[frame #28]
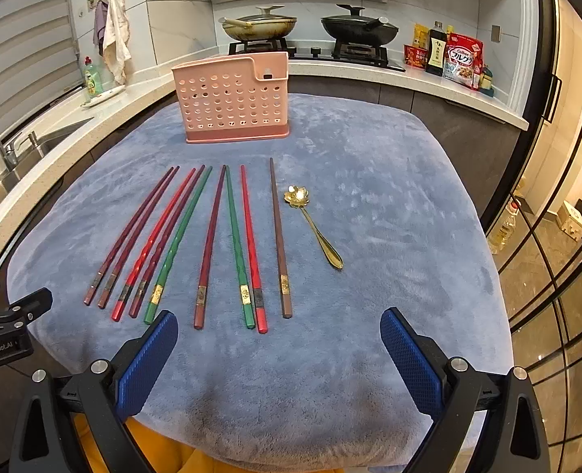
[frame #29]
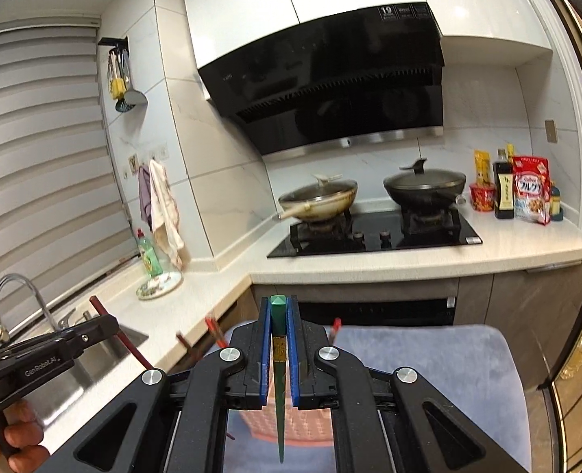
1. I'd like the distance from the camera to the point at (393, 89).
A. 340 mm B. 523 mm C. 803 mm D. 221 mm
C
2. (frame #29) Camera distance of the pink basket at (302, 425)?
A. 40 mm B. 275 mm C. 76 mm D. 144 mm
B
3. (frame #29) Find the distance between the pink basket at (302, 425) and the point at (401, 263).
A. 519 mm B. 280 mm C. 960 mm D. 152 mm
A
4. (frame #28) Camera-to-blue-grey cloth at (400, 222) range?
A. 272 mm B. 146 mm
A
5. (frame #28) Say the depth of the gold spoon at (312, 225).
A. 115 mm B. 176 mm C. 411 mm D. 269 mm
D
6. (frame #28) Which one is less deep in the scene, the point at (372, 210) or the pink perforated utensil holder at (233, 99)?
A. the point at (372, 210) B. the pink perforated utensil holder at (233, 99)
A
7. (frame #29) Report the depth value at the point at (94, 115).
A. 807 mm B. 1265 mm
A
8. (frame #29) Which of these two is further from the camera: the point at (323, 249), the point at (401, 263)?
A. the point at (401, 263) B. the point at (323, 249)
B
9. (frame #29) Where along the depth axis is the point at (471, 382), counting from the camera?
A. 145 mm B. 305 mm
B
